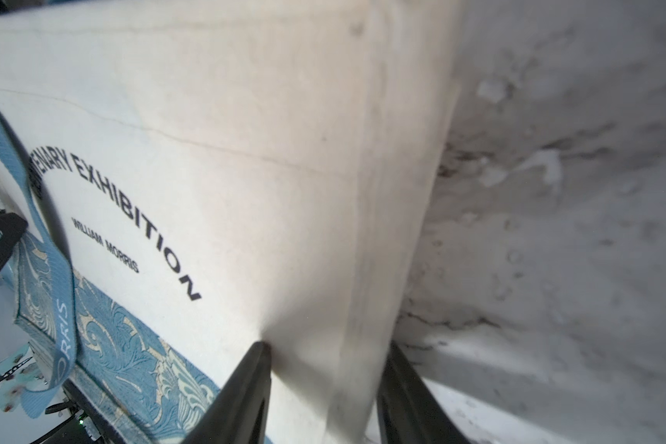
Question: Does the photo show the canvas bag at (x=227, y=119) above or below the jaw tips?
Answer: above

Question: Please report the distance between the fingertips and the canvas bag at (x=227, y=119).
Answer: 8.1 cm

